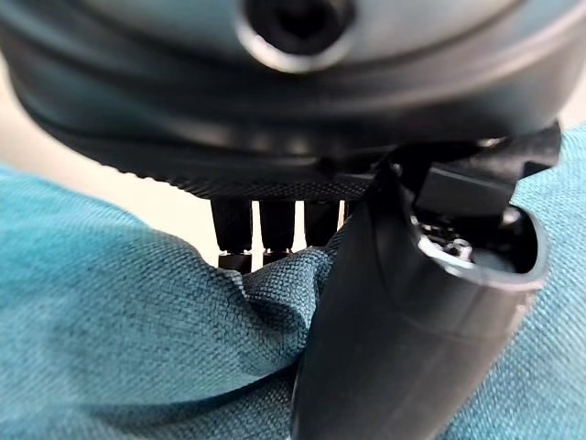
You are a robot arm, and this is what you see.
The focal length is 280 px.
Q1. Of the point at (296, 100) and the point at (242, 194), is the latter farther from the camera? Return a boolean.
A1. True

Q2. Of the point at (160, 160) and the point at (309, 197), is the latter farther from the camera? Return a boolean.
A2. True

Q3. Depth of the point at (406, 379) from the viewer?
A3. About 6.6 cm

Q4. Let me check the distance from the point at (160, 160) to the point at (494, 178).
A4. About 7.4 cm

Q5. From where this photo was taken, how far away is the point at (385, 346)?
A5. About 6.4 cm

